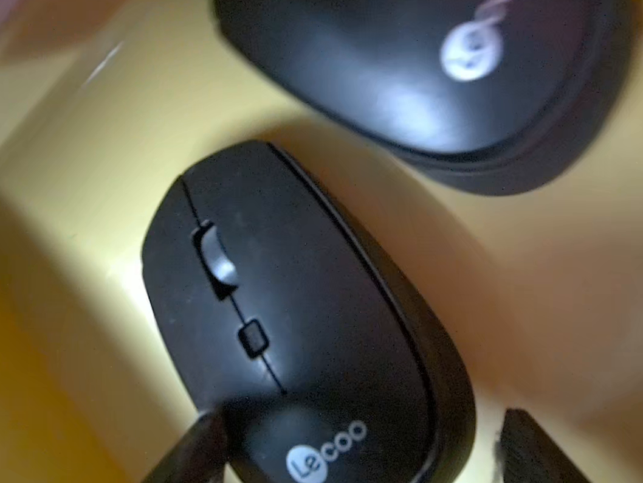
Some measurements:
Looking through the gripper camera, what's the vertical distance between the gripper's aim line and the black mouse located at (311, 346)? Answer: up by 2.2 centimetres
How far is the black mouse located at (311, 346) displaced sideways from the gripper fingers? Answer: left by 1.3 centimetres
